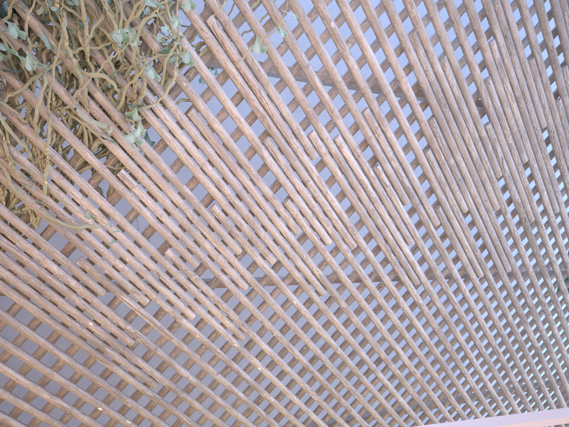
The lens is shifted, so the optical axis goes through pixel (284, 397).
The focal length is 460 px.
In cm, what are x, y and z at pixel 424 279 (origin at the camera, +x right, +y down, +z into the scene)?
(69, -58, 225)

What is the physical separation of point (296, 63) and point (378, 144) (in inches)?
17.1

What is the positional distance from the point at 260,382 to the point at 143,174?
985mm

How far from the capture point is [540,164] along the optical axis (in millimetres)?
2275

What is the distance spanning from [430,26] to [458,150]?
155 cm

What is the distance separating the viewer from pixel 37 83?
2.44 m

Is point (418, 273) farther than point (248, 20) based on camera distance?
Yes

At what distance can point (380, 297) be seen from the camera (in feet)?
7.16

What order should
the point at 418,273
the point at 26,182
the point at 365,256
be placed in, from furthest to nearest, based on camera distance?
the point at 418,273, the point at 365,256, the point at 26,182

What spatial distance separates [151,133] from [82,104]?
55.7 inches

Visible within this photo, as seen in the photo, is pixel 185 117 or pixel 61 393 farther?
pixel 61 393

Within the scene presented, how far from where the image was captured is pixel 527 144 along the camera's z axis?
219 cm

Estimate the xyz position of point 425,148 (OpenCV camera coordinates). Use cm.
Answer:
(63, -112, 205)

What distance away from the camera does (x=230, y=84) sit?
8.91 feet

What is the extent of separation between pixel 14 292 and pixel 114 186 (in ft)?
1.62

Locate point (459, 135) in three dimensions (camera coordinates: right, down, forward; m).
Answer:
(0.77, -1.15, 2.02)

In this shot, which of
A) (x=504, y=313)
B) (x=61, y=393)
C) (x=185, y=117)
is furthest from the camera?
(x=504, y=313)

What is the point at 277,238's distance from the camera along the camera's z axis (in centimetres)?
186

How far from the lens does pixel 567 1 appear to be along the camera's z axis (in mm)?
1986

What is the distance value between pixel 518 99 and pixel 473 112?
10.5 inches

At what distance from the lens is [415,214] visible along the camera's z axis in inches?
135

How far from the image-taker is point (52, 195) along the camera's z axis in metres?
1.52
